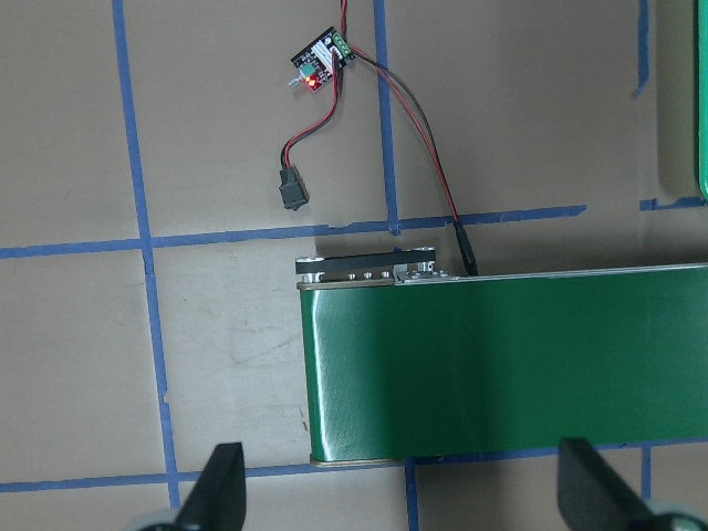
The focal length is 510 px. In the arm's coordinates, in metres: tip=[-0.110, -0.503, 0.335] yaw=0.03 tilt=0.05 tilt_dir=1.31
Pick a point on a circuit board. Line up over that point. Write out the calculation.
Circuit board: pixel (313, 61)
Where the gripper would land: (370, 315)
Gap right in the picture ≈ -0.046 m
Gap up in the picture ≈ 0.227 m
Picture right, in the arm's axes = (cos(yaw), sin(yaw)) = (cos(0.03), sin(0.03)) = (1.000, 0.030)
Picture up, in the arm's axes = (-sin(yaw), cos(yaw)) = (-0.030, 1.000)
Move = gap right × picture right + gap up × picture up = -0.046 × (1.000, 0.030) + 0.227 × (-0.030, 1.000) = (-0.053, 0.226) m
Goal = tip + move = (-0.110, -0.503) + (-0.053, 0.226) = (-0.163, -0.277) m
Length of the move = √((-0.053)² + 0.226²) = 0.232 m
Lined up before the move (within 0.02 m)? 0.232 ≥ 0.02, so no
